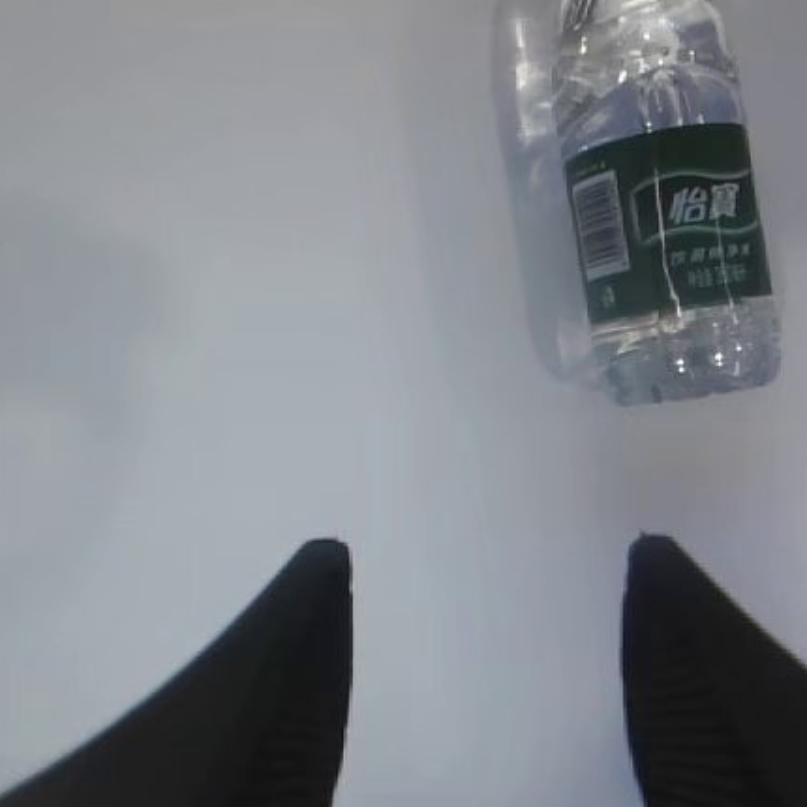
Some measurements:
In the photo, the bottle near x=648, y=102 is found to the right of the gripper.
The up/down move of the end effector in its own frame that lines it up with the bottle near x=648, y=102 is 5cm up.
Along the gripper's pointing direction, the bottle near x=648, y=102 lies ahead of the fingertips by 19cm.
